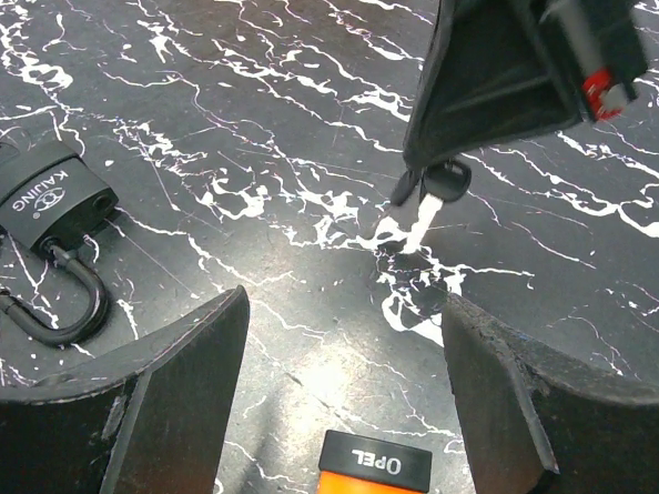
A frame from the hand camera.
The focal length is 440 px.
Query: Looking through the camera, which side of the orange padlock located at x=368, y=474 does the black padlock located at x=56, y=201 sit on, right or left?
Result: left
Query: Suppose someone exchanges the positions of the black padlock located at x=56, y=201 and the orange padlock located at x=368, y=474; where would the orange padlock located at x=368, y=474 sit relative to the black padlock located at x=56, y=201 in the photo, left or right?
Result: left
